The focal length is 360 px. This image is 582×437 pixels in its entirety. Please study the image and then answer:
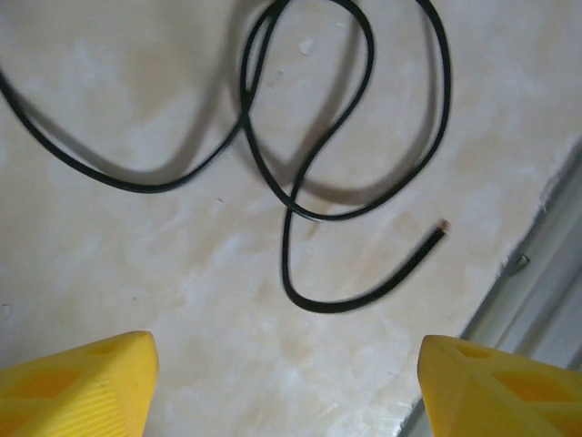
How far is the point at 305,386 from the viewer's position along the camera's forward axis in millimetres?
155

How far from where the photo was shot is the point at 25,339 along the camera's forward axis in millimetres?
139

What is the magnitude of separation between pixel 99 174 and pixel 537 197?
0.178 m

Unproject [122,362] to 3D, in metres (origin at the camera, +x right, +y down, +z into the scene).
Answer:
(-0.035, 0.031, 0.077)

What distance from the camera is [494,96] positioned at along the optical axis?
14.3cm

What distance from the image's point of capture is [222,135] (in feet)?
0.440

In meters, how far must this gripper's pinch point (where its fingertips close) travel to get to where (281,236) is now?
0.057

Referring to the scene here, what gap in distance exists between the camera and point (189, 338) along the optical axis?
0.146 meters

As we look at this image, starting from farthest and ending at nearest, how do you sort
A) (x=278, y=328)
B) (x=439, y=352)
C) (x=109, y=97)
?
(x=278, y=328) > (x=109, y=97) > (x=439, y=352)

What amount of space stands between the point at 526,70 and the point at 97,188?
0.174 m

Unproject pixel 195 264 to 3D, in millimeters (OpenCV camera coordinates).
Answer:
(-35, 17, 141)

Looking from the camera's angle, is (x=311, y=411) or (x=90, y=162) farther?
(x=311, y=411)

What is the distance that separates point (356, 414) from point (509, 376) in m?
0.106

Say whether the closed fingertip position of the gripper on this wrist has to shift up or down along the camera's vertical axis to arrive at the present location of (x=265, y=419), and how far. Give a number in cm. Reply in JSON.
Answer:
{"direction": "down", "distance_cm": 5.2}

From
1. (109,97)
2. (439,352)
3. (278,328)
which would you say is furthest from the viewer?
(278,328)

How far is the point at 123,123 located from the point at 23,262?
65 millimetres

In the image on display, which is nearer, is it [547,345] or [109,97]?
[109,97]

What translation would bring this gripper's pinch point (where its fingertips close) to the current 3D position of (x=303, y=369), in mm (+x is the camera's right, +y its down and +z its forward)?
(7, 29, 60)

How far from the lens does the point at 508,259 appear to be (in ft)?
0.513

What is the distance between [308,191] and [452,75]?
7.3 centimetres

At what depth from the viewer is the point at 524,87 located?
14.4 cm

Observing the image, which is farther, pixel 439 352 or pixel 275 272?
pixel 275 272

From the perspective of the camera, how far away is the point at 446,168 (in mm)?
146

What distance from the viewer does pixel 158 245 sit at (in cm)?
13.8

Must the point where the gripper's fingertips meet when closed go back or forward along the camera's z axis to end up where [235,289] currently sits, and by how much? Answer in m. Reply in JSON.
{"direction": "forward", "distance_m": 0.051}

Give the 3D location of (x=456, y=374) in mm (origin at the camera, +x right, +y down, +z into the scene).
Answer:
(37, 33, 76)

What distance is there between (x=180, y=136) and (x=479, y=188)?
12.3 centimetres
